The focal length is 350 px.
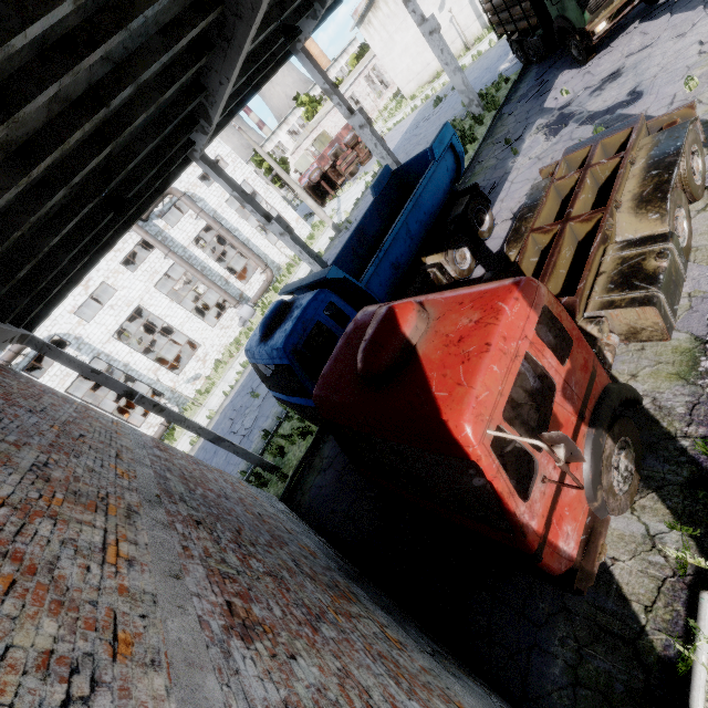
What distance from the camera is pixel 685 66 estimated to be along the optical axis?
9203 millimetres

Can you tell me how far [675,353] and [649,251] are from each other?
1.66 m

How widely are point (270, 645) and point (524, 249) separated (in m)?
7.15

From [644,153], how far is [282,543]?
940cm

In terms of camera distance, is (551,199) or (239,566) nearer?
(239,566)

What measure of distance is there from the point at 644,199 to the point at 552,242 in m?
1.47

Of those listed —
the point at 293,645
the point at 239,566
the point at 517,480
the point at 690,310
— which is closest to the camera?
the point at 293,645

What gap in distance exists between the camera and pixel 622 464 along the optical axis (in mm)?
4426

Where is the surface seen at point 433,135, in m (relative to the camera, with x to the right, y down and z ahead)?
(5.03, -13.90, 22.52)

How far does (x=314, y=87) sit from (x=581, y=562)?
9835 centimetres

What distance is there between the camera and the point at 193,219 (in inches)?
1085

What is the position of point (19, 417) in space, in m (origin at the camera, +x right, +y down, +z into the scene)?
(-4.55, 0.86, 4.81)

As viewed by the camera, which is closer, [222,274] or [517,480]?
[517,480]

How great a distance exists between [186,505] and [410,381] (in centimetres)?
390

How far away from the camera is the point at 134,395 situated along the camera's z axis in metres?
9.90

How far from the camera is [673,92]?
8.97 m

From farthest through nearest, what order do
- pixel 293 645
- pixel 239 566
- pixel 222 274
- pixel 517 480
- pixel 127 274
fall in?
pixel 222 274 → pixel 127 274 → pixel 239 566 → pixel 517 480 → pixel 293 645

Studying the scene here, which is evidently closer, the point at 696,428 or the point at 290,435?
the point at 696,428

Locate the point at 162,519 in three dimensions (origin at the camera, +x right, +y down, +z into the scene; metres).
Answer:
(-2.22, 1.91, 4.09)

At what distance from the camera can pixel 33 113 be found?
4668 mm

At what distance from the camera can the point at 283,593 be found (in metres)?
3.95

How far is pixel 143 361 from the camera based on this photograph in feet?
84.2

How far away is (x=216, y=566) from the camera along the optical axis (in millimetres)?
3652
